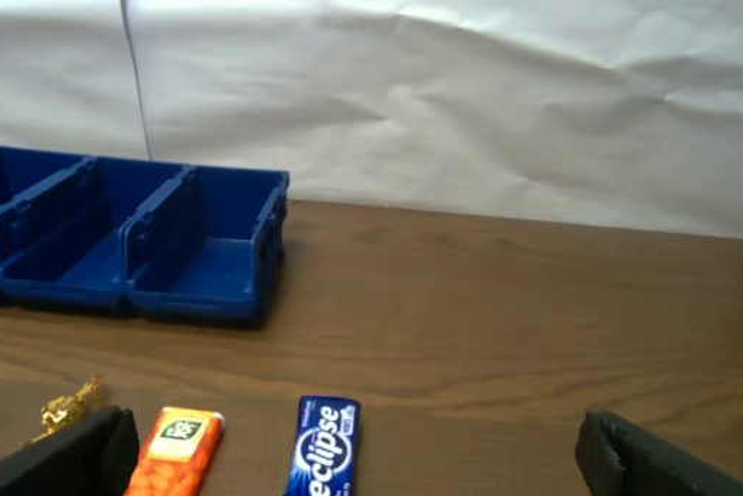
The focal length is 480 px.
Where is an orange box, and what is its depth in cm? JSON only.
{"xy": [176, 457], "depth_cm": 25.9}
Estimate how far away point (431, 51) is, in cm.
51.0
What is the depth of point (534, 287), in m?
0.480
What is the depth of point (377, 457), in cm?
29.0
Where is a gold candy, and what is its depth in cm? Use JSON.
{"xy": [66, 409], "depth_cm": 28.3}
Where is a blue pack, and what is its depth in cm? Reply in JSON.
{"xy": [317, 493], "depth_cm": 24.4}
